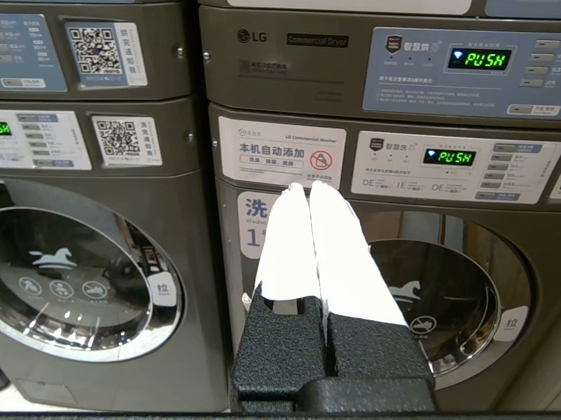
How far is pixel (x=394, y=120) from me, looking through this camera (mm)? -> Approximately 521mm.
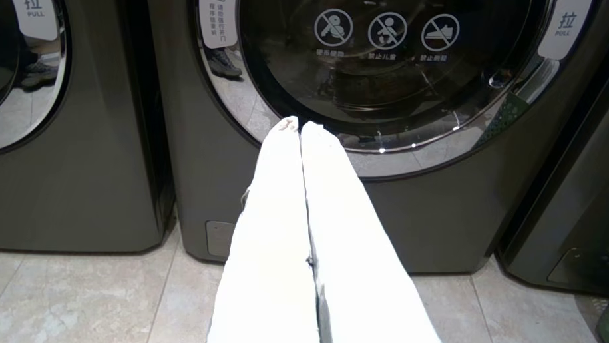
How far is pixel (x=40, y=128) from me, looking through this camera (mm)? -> Approximately 704mm.
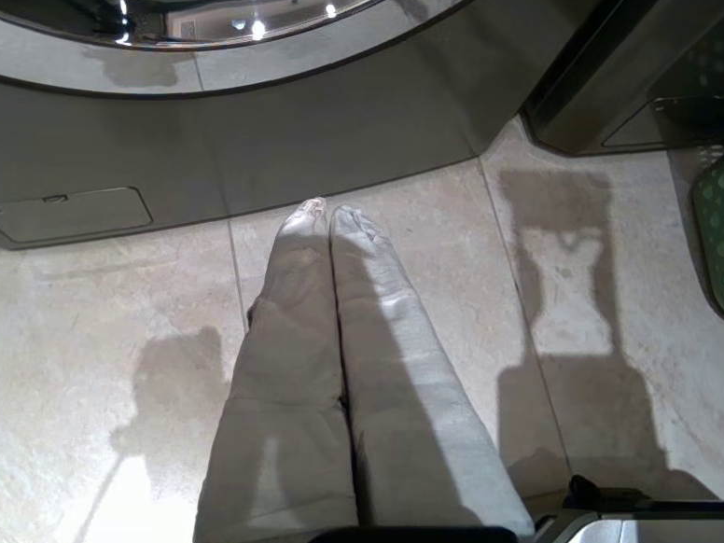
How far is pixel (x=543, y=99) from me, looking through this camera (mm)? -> Approximately 771mm.
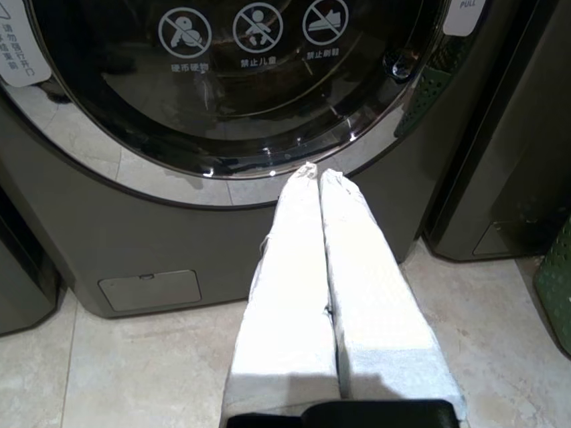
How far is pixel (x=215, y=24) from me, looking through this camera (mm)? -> Approximately 441mm.
